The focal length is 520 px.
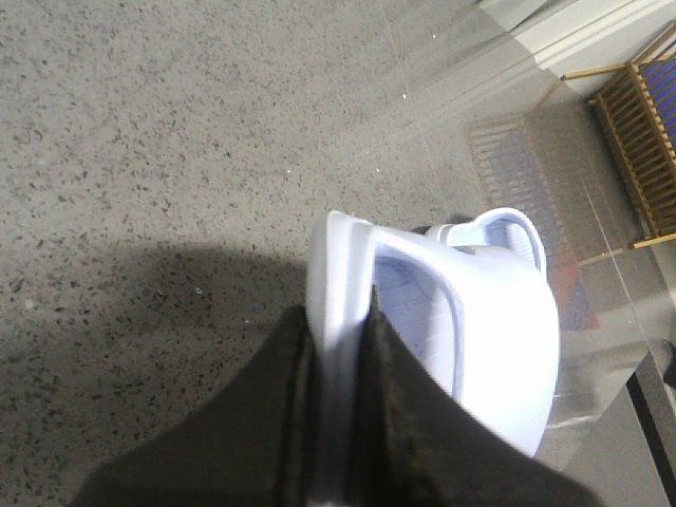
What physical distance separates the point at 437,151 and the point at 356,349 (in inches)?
16.93

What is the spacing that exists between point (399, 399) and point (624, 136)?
1.19 metres

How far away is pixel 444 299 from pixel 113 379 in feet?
0.41

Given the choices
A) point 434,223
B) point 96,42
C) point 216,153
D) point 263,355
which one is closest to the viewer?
point 263,355

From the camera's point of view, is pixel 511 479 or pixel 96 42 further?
pixel 96 42

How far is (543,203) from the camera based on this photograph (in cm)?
76.0

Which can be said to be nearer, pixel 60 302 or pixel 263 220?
pixel 60 302

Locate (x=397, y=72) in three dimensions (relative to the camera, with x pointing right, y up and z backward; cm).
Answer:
(5.8, 15.5, -51.2)

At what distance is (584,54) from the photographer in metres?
1.03

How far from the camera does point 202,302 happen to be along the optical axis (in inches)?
9.38

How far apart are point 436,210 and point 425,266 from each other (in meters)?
0.32

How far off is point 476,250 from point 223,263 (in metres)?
0.12

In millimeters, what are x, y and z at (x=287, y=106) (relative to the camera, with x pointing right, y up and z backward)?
(-34, 83, -347)

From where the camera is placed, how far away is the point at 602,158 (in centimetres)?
117.2

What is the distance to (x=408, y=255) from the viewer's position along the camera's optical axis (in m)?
0.16

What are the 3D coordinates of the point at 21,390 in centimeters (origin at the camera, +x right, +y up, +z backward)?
(-10.4, -5.3, -17.1)

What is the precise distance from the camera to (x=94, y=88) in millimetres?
234

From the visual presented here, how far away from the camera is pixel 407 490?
5.9cm

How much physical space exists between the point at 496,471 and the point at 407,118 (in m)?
0.45

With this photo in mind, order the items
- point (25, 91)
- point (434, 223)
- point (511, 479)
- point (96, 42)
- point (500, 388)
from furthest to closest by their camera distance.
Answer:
point (434, 223)
point (96, 42)
point (25, 91)
point (500, 388)
point (511, 479)

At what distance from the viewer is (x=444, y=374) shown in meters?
0.17

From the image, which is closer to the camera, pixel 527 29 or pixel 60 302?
pixel 60 302

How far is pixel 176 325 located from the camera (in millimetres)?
224
